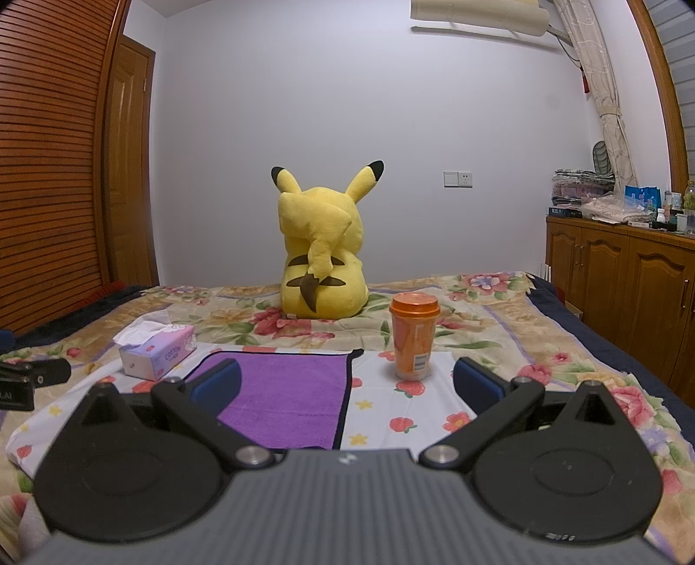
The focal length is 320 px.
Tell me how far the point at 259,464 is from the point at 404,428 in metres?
0.388

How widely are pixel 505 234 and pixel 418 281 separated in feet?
3.311

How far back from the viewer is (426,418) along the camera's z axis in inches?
16.26

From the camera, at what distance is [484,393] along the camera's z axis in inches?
3.90

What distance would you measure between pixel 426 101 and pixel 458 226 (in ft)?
2.553

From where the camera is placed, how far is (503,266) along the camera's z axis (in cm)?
184.4

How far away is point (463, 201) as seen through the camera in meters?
1.766

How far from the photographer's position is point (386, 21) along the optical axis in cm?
150.6

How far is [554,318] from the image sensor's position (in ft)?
2.494

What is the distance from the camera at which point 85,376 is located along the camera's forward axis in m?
0.496

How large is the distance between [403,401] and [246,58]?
2.127 meters

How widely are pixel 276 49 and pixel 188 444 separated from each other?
2.201m

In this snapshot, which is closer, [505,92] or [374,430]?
[374,430]

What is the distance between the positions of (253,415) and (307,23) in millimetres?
2169

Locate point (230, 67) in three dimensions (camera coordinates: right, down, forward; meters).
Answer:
(-0.777, -1.415, 1.625)

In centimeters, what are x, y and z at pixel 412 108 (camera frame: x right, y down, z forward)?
(36.2, -103.4, 165.3)

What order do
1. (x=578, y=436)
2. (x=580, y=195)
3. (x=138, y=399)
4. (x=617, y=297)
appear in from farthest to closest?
(x=580, y=195) > (x=617, y=297) > (x=138, y=399) > (x=578, y=436)

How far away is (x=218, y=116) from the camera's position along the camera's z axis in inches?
67.55

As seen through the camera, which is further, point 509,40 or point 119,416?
point 509,40

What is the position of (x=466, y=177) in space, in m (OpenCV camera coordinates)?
(0.683, -0.634, 1.729)

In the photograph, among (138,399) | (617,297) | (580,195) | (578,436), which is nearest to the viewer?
(578,436)

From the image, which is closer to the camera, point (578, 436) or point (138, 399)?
point (578, 436)

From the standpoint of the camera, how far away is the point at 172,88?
167.3 cm
